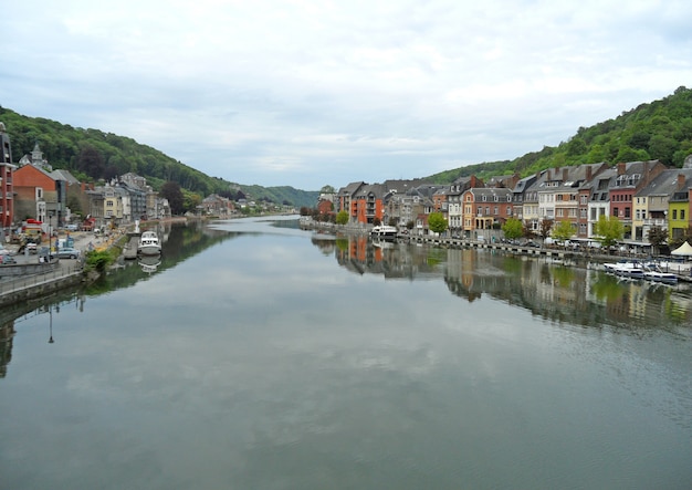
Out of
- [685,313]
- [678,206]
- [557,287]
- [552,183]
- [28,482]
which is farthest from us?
[552,183]

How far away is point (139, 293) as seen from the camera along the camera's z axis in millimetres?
31266

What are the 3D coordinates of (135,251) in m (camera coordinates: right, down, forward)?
(-18.97, 0.60, 51.94)

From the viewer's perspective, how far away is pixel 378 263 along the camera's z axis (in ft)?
160

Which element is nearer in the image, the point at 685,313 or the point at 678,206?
the point at 685,313

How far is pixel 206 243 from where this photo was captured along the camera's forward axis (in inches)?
2721

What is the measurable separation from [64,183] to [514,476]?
69.6 meters

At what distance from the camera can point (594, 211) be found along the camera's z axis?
53.5m

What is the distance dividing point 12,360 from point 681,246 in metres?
39.4

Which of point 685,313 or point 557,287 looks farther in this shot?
point 557,287

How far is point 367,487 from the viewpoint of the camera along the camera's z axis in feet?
36.7

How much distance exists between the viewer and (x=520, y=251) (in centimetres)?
5641

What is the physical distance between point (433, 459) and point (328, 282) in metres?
24.4

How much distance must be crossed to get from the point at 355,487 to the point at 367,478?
1.26ft

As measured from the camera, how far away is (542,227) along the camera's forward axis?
5869 cm

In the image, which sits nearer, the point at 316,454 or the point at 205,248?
the point at 316,454

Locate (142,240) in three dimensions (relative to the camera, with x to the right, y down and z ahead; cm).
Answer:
(-1906, -41, 5388)

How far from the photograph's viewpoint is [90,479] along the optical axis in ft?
37.2

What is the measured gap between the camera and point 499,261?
4812 cm

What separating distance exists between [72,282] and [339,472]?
2512cm

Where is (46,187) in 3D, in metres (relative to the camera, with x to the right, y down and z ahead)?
(-32.28, -6.21, 62.25)

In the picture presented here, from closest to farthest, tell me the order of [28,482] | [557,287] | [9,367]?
[28,482] < [9,367] < [557,287]

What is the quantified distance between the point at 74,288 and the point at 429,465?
84.8ft
